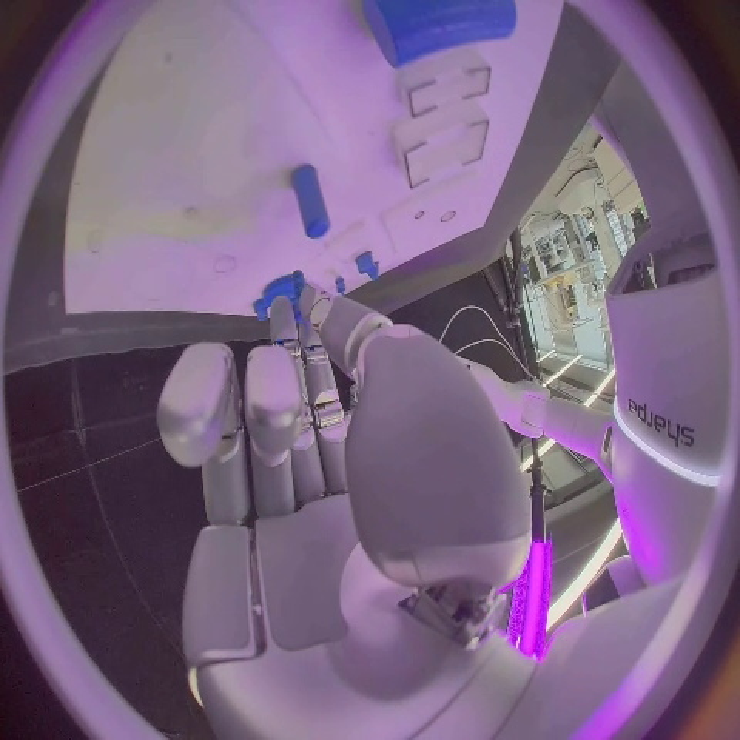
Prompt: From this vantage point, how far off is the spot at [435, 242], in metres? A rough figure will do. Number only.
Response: 0.30

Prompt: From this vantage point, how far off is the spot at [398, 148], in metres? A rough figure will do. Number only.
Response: 0.12

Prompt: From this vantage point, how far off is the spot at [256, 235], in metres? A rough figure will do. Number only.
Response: 0.15

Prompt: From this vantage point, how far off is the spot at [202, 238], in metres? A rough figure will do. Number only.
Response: 0.12

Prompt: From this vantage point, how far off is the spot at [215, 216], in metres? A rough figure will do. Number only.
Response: 0.11

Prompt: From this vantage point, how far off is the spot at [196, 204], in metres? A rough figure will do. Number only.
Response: 0.09

